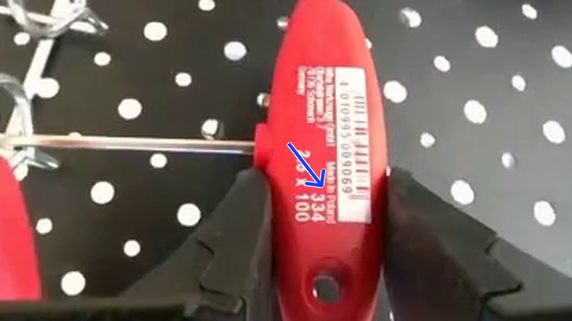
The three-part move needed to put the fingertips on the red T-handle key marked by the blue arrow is 0cm left, 1cm up and 1cm back.
